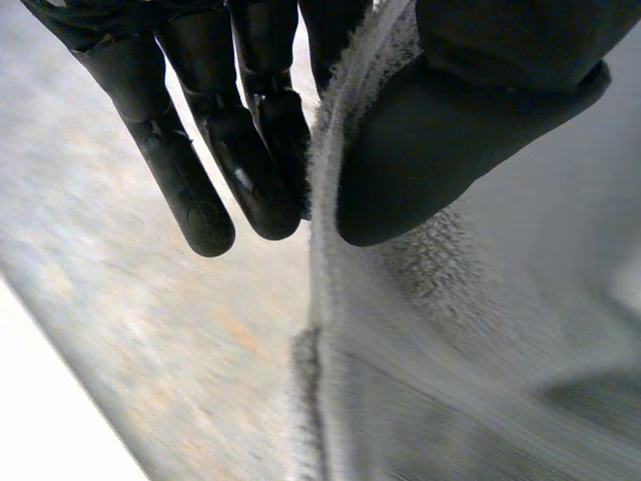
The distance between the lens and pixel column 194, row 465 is 54.8 cm.
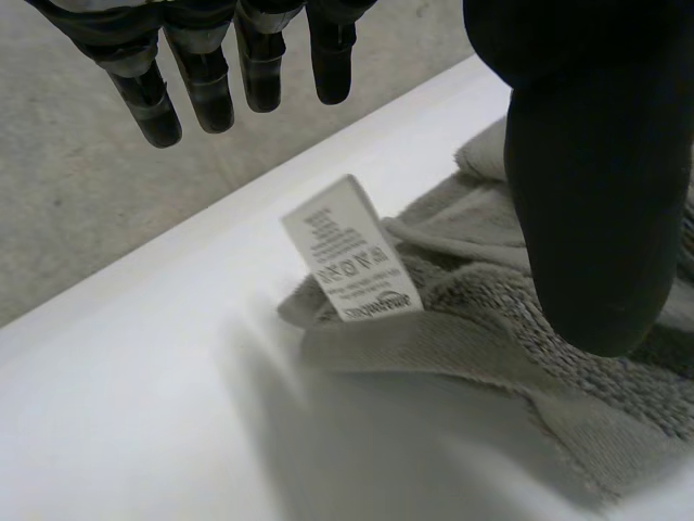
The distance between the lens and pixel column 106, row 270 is 56.3 cm.
